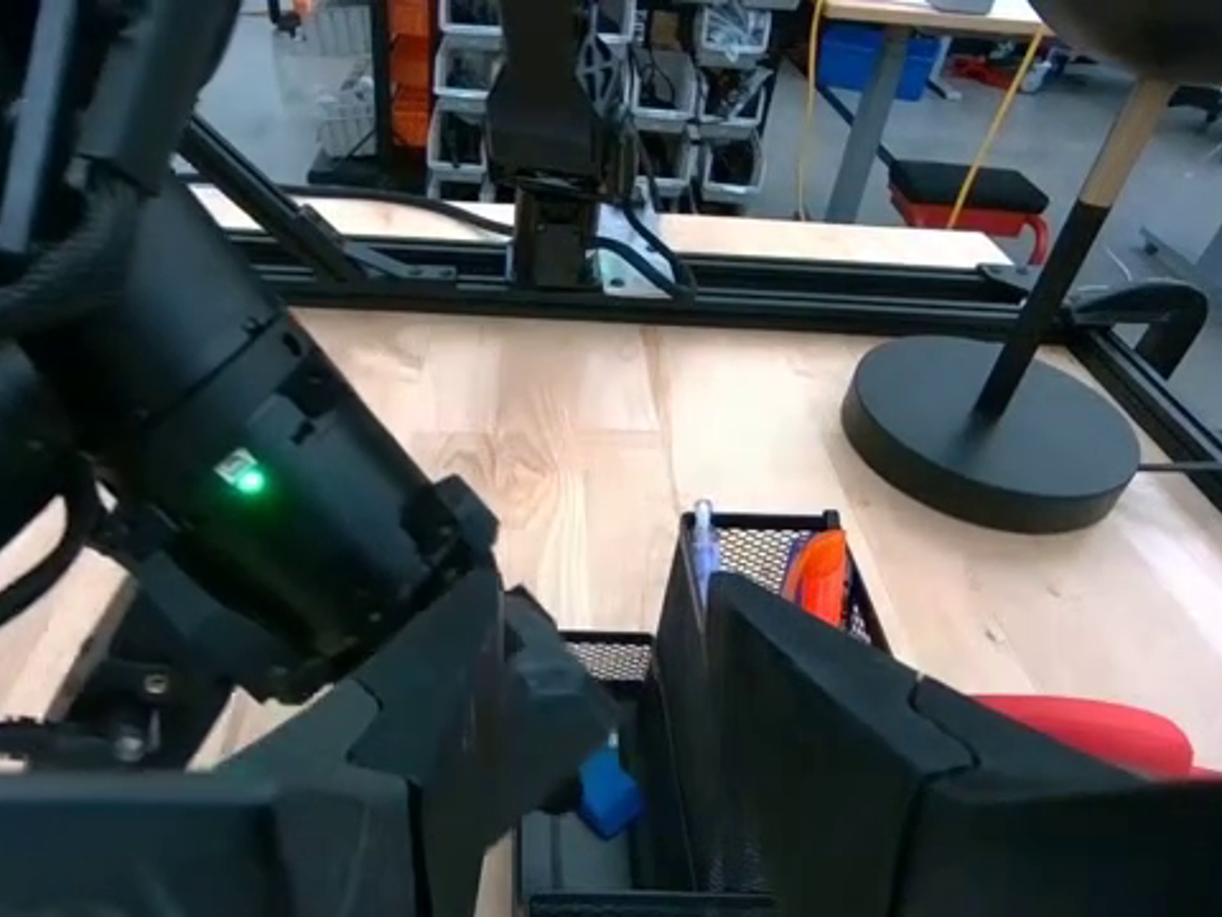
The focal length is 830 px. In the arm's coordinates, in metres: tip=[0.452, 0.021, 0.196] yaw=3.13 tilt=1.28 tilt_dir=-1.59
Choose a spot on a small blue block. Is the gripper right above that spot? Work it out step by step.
Small blue block: at (609, 793)
Spot straight below the gripper: (579, 748)
Offset right in the image ≈ 0.028 m
Offset up in the image ≈ 0.085 m (measured in the arm's xy plane; from this camera angle, the point appears below the landing spot)
Image right, in the arm's axes = (cos(yaw), sin(yaw)) = (cos(3.13), sin(3.13)) = (-1.000, 0.012)
Image up, in the arm's axes = (-sin(yaw), cos(yaw)) = (-0.012, -1.000)
Move = offset right · image right + offset up · image up = 0.028 · (-1.000, 0.012) + 0.085 · (-0.012, -1.000) = (-0.029, -0.085) m
Target = tip + move = (0.452, 0.021) + (-0.029, -0.085) = (0.423, -0.064) m
Distance to move = √((-0.029)² + (-0.085)²) = 0.090 m
Lined up (within 0.02 m)? 0.090 ≥ 0.02, so no
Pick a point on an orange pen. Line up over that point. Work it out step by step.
Orange pen: at (818, 569)
Spot straight below the gripper: (579, 748)
Offset right in the image ≈ 0.080 m
Offset up in the image ≈ 0.098 m
Image right, in the arm's axes = (cos(yaw), sin(yaw)) = (cos(3.13), sin(3.13)) = (-1.000, 0.012)
Image up, in the arm's axes = (-sin(yaw), cos(yaw)) = (-0.012, -1.000)
Move = offset right · image right + offset up · image up = 0.080 · (-1.000, 0.012) + 0.098 · (-0.012, -1.000) = (-0.081, -0.097) m
Target = tip + move = (0.452, 0.021) + (-0.081, -0.097) = (0.371, -0.076) m
Distance to move = √((-0.081)² + (-0.097)²) = 0.126 m
Already lined up (within 0.02 m)? 0.126 ≥ 0.02, so no
